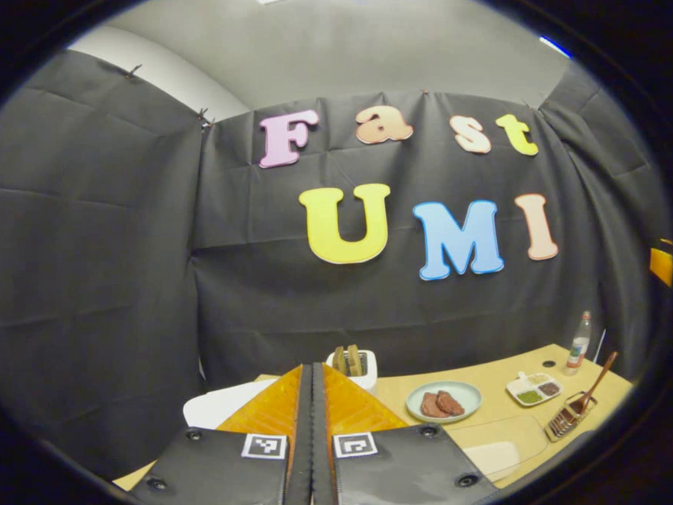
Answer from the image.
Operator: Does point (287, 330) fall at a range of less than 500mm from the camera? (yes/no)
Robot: No
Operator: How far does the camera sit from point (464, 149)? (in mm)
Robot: 897mm
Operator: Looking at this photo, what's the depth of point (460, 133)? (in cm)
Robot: 91cm
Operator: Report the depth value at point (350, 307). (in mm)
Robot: 866mm
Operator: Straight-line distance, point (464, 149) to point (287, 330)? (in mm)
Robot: 1152mm
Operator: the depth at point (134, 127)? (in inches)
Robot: 25in
